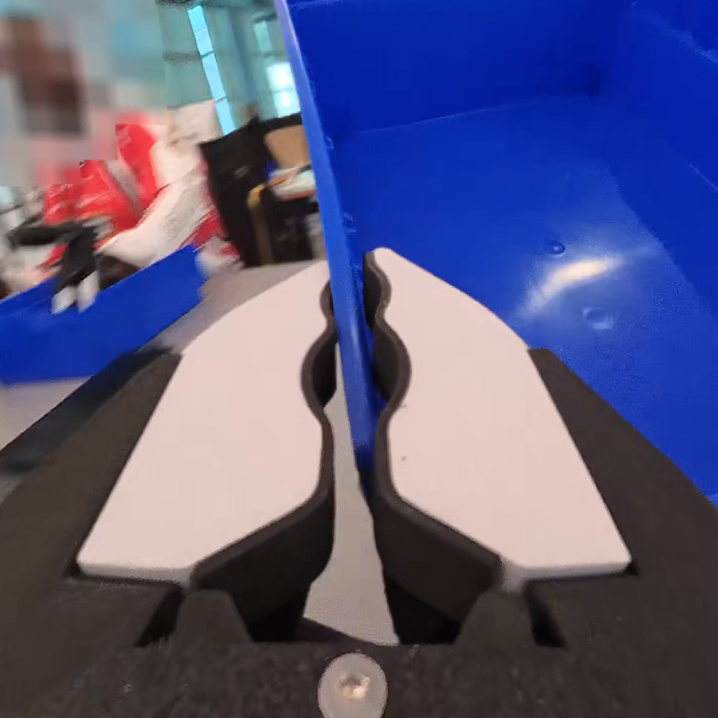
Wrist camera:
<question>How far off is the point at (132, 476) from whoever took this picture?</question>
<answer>7.5 centimeters.</answer>
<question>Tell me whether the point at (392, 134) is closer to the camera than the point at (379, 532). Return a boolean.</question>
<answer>False</answer>
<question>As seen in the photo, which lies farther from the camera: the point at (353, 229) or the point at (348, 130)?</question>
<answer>That's the point at (348, 130).</answer>
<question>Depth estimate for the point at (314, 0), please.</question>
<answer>Close to 26.7 centimeters.</answer>
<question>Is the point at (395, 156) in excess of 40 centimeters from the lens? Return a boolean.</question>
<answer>False</answer>
